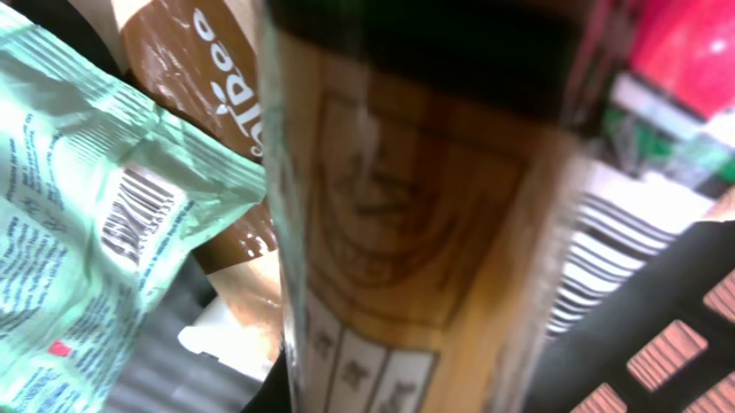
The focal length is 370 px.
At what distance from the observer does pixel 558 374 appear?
0.521ft

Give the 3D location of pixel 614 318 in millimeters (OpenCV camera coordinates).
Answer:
(102, 46, 154)

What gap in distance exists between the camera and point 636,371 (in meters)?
0.146

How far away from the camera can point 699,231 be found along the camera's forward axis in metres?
0.145

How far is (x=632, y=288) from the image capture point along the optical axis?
6.03 inches

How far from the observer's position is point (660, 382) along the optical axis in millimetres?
139

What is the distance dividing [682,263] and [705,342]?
0.030 meters

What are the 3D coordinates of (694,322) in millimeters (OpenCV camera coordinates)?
(123, 43, 139)

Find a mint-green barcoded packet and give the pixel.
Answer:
(79, 218)

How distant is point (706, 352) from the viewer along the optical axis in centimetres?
13.3

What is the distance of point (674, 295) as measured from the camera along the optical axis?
146mm

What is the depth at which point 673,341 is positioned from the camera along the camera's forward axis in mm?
141

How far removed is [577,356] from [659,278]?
0.151 ft
